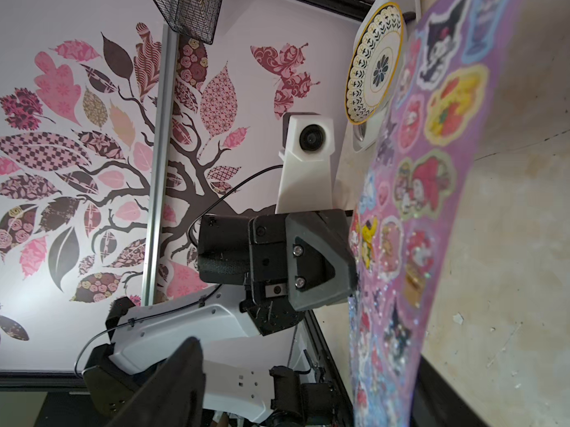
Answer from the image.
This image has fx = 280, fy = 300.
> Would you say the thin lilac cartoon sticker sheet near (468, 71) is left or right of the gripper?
Looks like right.
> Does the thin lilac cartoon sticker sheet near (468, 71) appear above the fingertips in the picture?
Yes.
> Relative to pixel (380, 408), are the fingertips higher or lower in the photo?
In the photo, the fingertips appear higher than pixel (380, 408).
